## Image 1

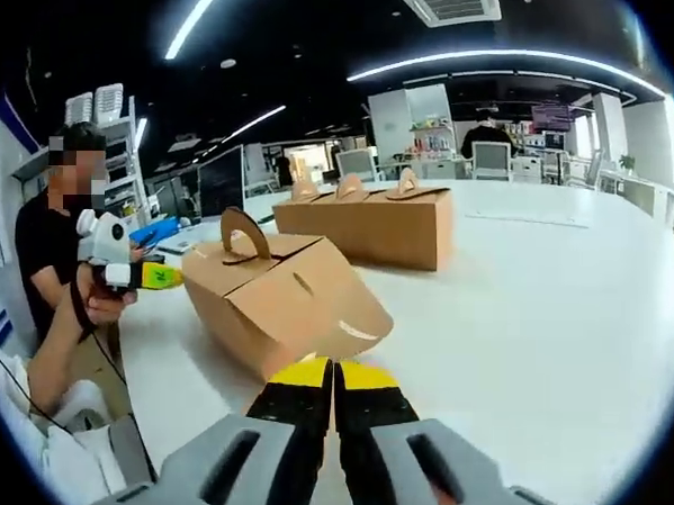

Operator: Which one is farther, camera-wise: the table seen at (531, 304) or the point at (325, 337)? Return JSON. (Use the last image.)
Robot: {"result": "table seen at (531, 304)"}
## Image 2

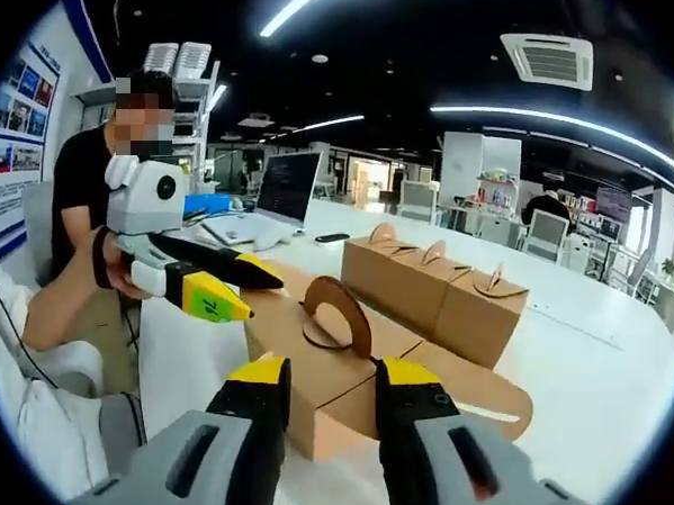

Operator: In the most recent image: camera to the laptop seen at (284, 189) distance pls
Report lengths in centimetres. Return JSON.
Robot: {"result_cm": 78.7}
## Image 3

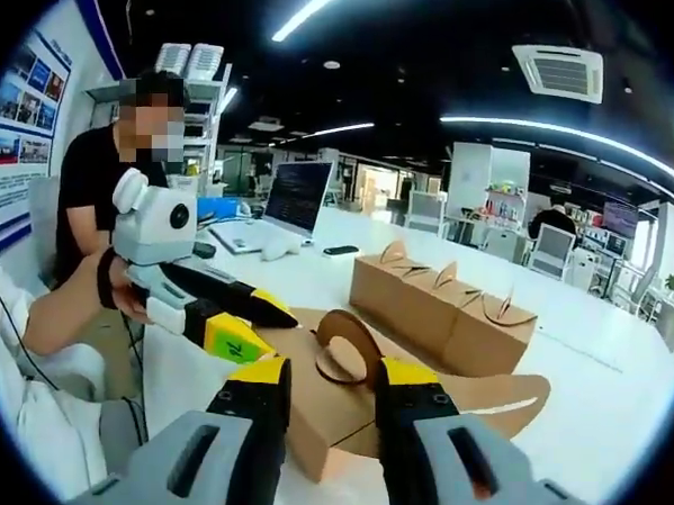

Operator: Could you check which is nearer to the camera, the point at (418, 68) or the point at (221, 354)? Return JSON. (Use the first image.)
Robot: {"result": "point at (221, 354)"}
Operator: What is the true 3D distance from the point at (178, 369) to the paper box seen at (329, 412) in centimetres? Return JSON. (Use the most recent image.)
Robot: {"result_cm": 19.4}
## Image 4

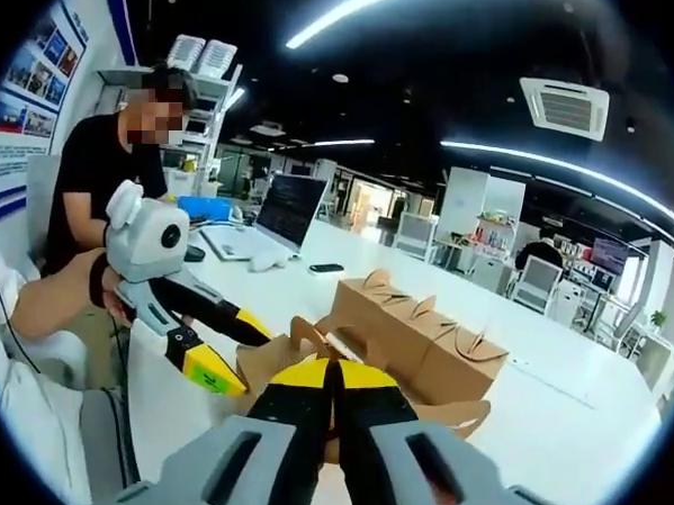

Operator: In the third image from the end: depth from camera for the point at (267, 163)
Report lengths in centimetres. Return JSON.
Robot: {"result_cm": 89.8}
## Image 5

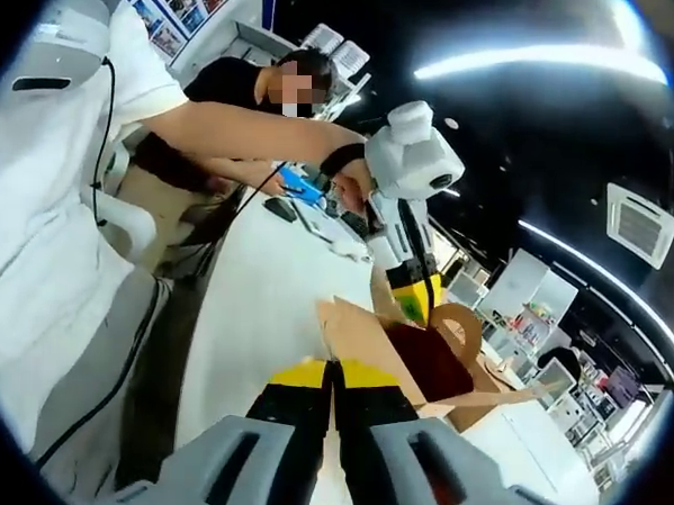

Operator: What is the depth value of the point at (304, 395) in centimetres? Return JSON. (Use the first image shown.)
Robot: {"result_cm": 7.6}
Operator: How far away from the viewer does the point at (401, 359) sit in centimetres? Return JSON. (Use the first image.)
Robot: {"result_cm": 15.8}
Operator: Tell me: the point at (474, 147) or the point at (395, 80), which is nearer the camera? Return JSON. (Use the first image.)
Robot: {"result": "point at (474, 147)"}
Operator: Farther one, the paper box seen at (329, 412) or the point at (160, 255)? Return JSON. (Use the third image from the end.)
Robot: {"result": "point at (160, 255)"}
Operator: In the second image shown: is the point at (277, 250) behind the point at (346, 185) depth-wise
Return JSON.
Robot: {"result": false}
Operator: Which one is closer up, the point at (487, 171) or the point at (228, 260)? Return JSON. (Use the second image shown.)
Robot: {"result": "point at (228, 260)"}
